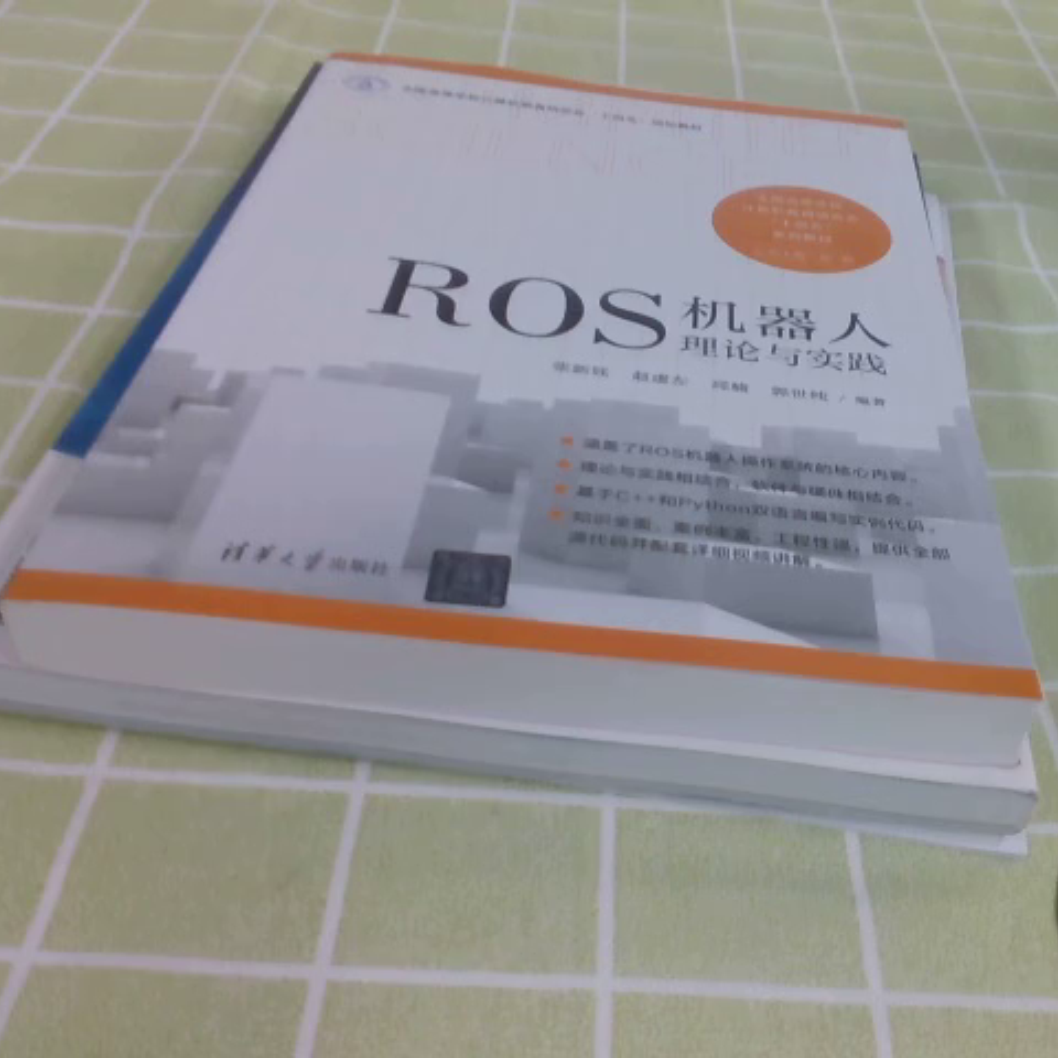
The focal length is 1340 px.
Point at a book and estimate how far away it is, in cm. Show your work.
Location: (616, 375)
Edge pixels: (109, 369), (991, 491)
Size in pixels = sqrt((991 - 109)^2 + (491 - 369)^2) = 890 px
Actual size: about 20.9 cm
Depth = focal length * actual size / size in pixels = 1340 * 20.9 / 890 = 31.5 cm
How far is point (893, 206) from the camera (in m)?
0.398
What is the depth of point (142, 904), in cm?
24.4
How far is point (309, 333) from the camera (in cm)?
32.4
